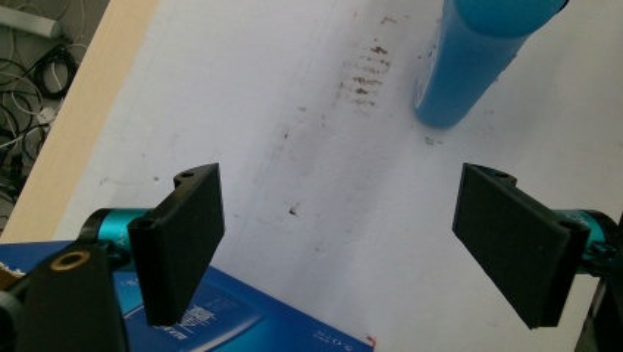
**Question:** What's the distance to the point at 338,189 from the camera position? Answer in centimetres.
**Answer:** It's 30.0 centimetres away.

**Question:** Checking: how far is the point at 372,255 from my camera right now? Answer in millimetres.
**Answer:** That's 286 millimetres.

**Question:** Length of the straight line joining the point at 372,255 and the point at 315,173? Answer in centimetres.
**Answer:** My estimate is 9.2 centimetres.

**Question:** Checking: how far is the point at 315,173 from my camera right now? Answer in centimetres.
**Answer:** Somewhere near 30.7 centimetres.

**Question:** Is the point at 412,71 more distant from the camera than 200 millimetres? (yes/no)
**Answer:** Yes.

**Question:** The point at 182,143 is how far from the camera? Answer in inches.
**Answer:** 13.3 inches.

